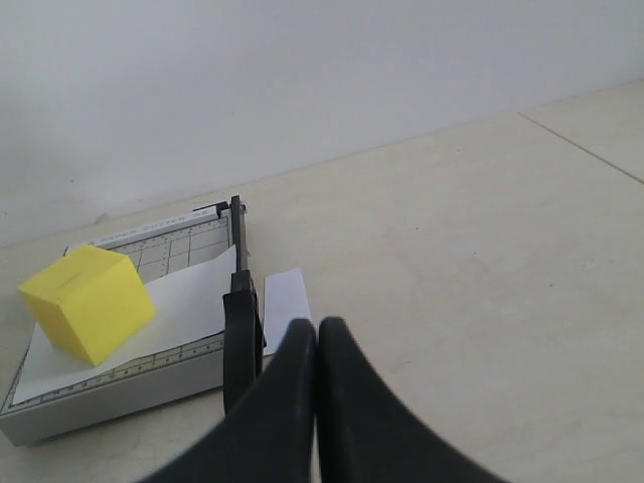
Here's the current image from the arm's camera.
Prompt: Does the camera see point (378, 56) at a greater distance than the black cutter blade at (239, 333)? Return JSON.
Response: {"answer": true}

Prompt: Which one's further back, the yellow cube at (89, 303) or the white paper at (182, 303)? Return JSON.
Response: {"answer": "white paper"}

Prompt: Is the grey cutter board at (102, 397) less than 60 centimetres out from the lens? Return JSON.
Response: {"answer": true}

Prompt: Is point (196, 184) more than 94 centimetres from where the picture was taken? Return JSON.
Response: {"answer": false}

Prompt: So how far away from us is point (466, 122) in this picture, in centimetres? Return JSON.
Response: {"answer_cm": 69.9}

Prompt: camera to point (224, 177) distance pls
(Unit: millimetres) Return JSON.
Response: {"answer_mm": 680}

